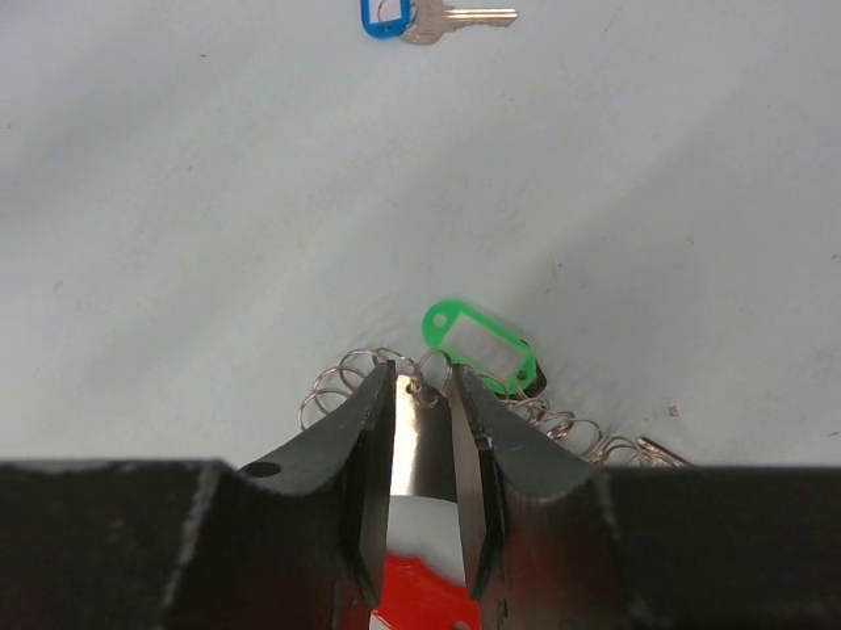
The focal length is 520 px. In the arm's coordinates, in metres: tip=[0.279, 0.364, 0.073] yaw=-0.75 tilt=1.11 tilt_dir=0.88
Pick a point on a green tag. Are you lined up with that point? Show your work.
Green tag: pixel (456, 328)
Going straight down, the gripper lands at: (439, 390)
Offset right in the image ≈ 0.007 m
Offset up in the image ≈ 0.025 m
Image right, in the arm's axes = (cos(yaw), sin(yaw)) = (cos(-0.75), sin(-0.75)) = (0.732, -0.682)
Image up, in the arm's axes = (-sin(yaw), cos(yaw)) = (0.682, 0.732)
Move = offset right · image right + offset up · image up = 0.007 · (0.732, -0.682) + 0.025 · (0.682, 0.732) = (0.022, 0.014) m
Goal = tip + move = (0.279, 0.364) + (0.022, 0.014) = (0.301, 0.378) m
Length of the move = √(0.022² + 0.014²) = 0.026 m
Lined up (within 0.02 m)? 0.026 ≥ 0.02, so no
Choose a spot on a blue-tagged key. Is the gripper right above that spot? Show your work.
Blue-tagged key: pixel (386, 19)
Going straight down, the gripper lands at: (439, 390)
Offset right in the image ≈ -0.021 m
Offset up in the image ≈ 0.163 m
Image right, in the arm's axes = (cos(yaw), sin(yaw)) = (cos(-0.75), sin(-0.75)) = (0.732, -0.682)
Image up, in the arm's axes = (-sin(yaw), cos(yaw)) = (0.682, 0.732)
Move = offset right · image right + offset up · image up = -0.021 · (0.732, -0.682) + 0.163 · (0.682, 0.732) = (0.096, 0.134) m
Goal = tip + move = (0.279, 0.364) + (0.096, 0.134) = (0.375, 0.498) m
Length of the move = √(0.096² + 0.134²) = 0.165 m
Lined up (within 0.02 m)? 0.165 ≥ 0.02, so no
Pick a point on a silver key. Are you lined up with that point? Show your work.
Silver key: pixel (436, 19)
Going straight down, the gripper lands at: (439, 390)
Offset right in the image ≈ 0.002 m
Offset up in the image ≈ 0.164 m
Image right, in the arm's axes = (cos(yaw), sin(yaw)) = (cos(-0.75), sin(-0.75)) = (0.732, -0.682)
Image up, in the arm's axes = (-sin(yaw), cos(yaw)) = (0.682, 0.732)
Move = offset right · image right + offset up · image up = 0.002 · (0.732, -0.682) + 0.164 · (0.682, 0.732) = (0.113, 0.119) m
Goal = tip + move = (0.279, 0.364) + (0.113, 0.119) = (0.392, 0.483) m
Length of the move = √(0.113² + 0.119²) = 0.164 m
Lined up (within 0.02 m)? 0.164 ≥ 0.02, so no
